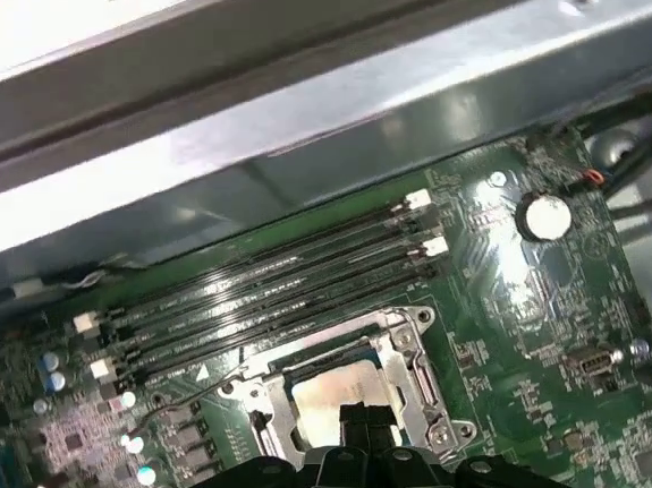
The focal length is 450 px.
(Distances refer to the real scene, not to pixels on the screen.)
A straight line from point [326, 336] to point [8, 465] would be 0.156 meters long.
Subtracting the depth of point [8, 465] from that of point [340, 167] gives -0.060 meters.
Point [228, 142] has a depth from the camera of 0.055 meters.
